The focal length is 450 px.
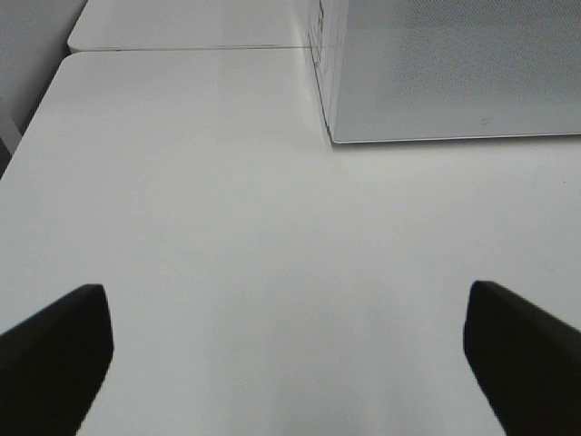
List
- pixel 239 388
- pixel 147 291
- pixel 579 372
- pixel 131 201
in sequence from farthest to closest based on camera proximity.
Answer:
pixel 131 201 → pixel 147 291 → pixel 239 388 → pixel 579 372

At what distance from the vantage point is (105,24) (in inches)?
28.35

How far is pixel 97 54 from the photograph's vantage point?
0.657 m

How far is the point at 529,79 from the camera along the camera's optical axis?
46.2 centimetres

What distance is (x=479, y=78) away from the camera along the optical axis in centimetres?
45.8

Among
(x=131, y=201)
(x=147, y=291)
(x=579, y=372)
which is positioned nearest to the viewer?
(x=579, y=372)

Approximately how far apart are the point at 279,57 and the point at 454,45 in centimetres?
28.2

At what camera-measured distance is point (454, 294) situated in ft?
1.269

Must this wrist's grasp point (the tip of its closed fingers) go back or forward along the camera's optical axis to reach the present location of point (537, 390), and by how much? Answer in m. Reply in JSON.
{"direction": "back", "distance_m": 0.029}

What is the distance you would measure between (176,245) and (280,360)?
5.91 inches

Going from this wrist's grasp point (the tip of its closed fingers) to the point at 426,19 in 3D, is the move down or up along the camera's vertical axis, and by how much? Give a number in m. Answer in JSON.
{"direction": "up", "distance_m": 0.192}

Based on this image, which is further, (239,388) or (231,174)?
(231,174)

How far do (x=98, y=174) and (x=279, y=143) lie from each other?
20.3 cm

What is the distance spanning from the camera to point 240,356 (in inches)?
13.85

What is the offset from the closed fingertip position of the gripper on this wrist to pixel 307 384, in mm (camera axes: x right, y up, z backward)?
(14, -107, -215)

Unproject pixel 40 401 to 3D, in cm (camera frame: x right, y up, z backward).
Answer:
(-4.9, -4.0, -8.9)

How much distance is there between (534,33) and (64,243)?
1.595 ft

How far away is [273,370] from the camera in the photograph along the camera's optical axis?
0.344 m

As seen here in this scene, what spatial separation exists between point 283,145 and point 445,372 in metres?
0.291

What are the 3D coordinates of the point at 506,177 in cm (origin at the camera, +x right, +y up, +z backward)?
(23.1, 2.2, -48.0)

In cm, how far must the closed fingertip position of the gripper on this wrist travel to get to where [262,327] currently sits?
25.9

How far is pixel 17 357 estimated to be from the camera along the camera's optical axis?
0.082 meters

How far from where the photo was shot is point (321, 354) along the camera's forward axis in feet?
1.153

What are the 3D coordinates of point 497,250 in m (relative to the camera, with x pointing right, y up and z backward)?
(0.192, -0.048, -0.417)

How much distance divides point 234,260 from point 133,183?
0.155m

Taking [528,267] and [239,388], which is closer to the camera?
[239,388]

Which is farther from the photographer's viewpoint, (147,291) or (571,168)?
(571,168)
